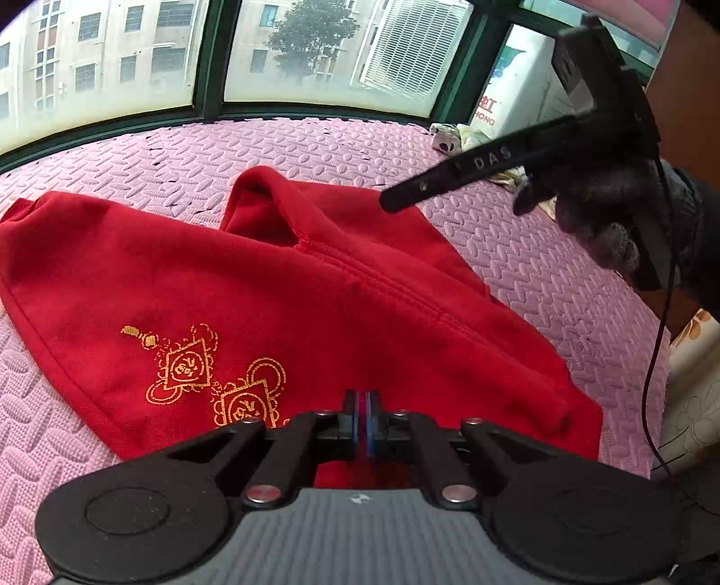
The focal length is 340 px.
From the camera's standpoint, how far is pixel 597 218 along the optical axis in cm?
14.9

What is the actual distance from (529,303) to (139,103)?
0.67m

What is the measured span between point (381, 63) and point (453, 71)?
223mm

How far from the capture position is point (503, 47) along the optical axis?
2.041 ft

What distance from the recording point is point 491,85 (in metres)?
0.86

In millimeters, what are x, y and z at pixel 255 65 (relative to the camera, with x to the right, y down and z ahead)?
(-192, -458, 457)

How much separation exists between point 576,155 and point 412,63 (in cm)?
72.3

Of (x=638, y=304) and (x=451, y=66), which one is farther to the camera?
(x=451, y=66)

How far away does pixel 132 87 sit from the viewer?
0.35 metres

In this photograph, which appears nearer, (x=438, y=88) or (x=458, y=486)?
(x=458, y=486)

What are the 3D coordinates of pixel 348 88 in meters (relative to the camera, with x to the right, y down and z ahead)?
(-0.030, -0.496, 0.605)

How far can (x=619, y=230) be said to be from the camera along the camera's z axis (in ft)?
0.48

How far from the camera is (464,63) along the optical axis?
64.4 cm

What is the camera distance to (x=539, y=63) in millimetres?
720

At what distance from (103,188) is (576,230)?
0.50 m

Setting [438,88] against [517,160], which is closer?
[517,160]

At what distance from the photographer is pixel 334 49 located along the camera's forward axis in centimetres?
51.1

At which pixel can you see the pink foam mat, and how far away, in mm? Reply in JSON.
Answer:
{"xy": [540, 279], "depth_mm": 396}

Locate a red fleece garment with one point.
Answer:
(279, 288)
